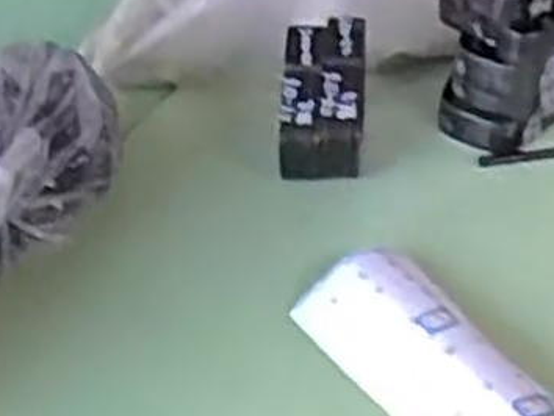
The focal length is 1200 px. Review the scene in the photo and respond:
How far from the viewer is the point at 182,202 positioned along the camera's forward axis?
0.97m

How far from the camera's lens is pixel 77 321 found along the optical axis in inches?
35.71

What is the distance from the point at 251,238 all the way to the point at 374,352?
0.514 ft

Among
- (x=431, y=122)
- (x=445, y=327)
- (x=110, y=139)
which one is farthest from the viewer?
(x=431, y=122)

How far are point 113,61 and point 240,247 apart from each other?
0.26 metres

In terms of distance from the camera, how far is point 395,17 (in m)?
1.06

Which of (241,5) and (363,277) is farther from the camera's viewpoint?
(241,5)

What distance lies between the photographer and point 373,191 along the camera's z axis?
0.98 m

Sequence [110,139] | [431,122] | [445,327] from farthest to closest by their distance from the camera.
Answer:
[431,122]
[110,139]
[445,327]

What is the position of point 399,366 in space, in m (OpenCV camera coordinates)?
(0.084, 0.110, 0.835)

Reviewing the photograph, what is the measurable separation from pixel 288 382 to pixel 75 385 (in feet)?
0.51

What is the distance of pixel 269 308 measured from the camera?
0.91m

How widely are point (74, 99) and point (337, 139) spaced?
0.21m

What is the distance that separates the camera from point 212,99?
3.538 ft

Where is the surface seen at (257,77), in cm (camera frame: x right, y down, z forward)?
(-1.8, -11.8, 108.5)

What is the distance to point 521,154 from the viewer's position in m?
1.03

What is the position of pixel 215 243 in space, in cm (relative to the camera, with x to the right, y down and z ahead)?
(-4.9, 2.8, 95.0)

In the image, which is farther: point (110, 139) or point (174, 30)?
point (174, 30)

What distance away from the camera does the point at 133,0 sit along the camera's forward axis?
111.3 cm

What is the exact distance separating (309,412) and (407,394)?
0.233ft

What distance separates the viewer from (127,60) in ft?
3.58

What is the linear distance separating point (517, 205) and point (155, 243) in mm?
290
